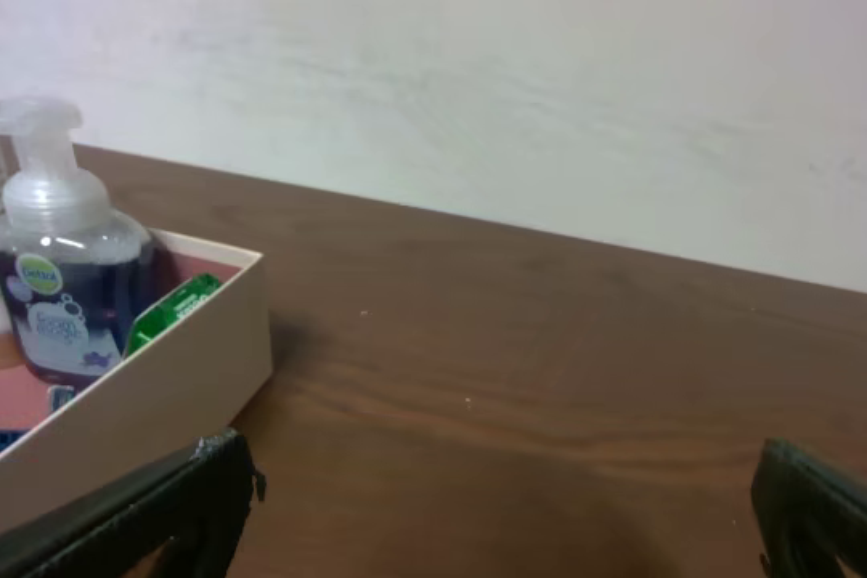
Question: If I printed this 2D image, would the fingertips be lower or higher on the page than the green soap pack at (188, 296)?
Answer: Lower.

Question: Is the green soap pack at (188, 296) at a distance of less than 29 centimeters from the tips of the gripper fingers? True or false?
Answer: True.

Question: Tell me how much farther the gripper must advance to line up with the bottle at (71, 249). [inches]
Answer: About 6.9 inches.

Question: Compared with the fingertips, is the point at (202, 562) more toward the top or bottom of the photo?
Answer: Bottom.

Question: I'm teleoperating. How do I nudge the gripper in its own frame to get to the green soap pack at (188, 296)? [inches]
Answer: Left: 6.2 inches / down: 1.7 inches / forward: 6.5 inches.

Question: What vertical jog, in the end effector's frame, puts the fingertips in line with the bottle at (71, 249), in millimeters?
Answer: Down: 21 millimeters.

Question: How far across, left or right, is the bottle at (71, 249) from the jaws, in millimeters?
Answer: Left: 218 millimeters.

